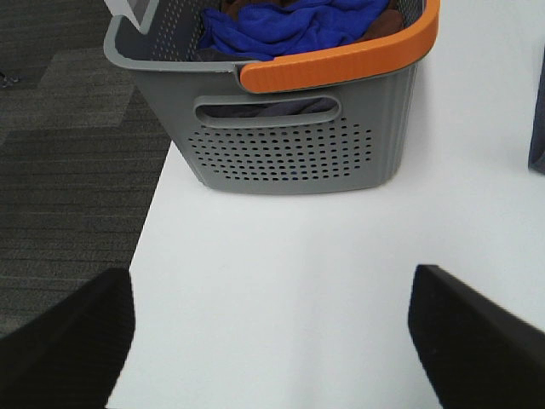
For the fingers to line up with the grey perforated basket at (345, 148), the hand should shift 2.8 inches to the right.
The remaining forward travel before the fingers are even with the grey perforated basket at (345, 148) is 10.6 inches.
